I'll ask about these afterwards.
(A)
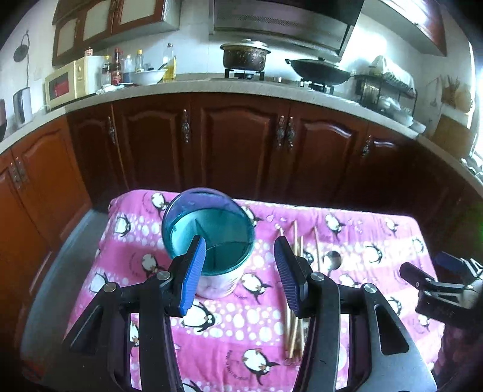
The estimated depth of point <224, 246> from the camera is 0.248 m.
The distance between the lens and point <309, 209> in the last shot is 0.388 m.
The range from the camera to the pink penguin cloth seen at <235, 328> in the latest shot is 0.229 m.
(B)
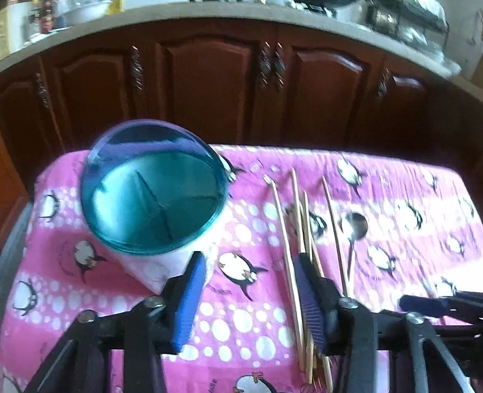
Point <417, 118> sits 0.767 m from the camera.
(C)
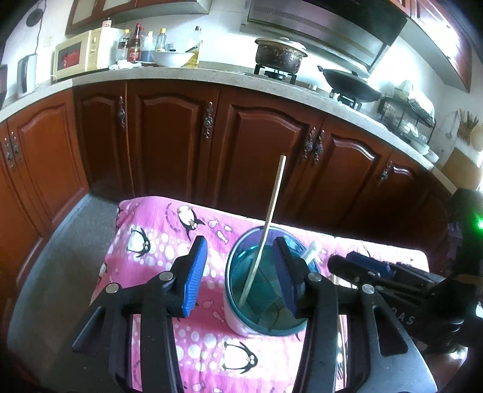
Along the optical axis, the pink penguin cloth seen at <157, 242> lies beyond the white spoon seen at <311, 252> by 0.089 m.
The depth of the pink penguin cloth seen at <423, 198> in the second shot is 0.327 m.
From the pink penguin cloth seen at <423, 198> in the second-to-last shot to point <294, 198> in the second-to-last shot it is 0.256 m.
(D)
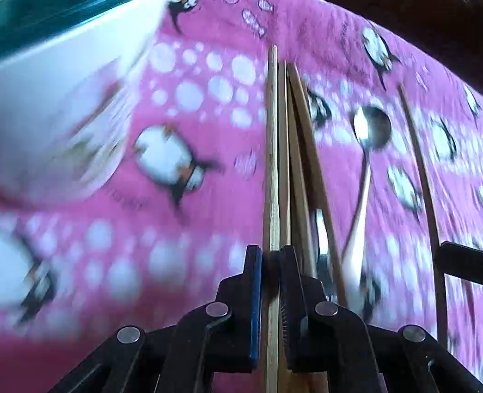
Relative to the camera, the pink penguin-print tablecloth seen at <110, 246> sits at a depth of 0.132 m.
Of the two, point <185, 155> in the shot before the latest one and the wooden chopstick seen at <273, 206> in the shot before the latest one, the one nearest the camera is the wooden chopstick seen at <273, 206> in the shot before the latest one.
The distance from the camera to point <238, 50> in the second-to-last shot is 0.880 m.
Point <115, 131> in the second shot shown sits 0.180 m from the camera.
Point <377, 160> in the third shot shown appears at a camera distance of 0.671 m.
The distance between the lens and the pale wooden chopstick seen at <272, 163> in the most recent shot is 0.175 m.
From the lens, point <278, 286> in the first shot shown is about 0.294 m away.
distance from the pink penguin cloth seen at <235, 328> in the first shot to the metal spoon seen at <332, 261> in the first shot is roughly 0.234 m
